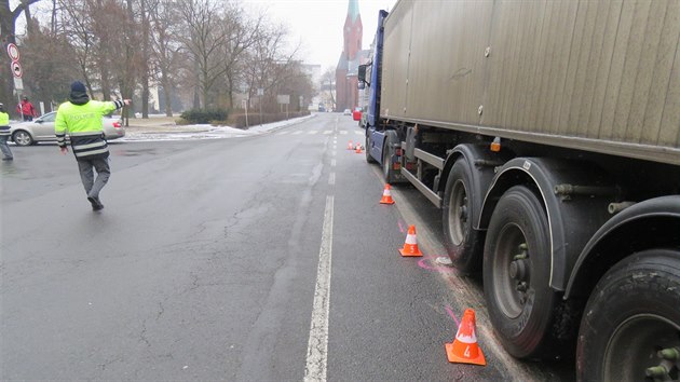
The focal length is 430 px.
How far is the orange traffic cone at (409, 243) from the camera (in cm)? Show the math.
Edge pixels: (409, 225), (418, 257)
Real size ~ 38.8 cm
Size in pixels = sqrt((418 - 409)**2 + (257 - 225)**2) = 33 px
Distance = focal length * real size / size in pixels = 430 * 38.8 / 33 = 505.6 cm
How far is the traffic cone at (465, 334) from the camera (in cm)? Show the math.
Edge pixels: (466, 308), (479, 365)
Real size ~ 39.8 cm
Size in pixels = sqrt((479 - 466)**2 + (365 - 308)**2) = 58 px
Distance = focal length * real size / size in pixels = 430 * 39.8 / 58 = 295.1 cm
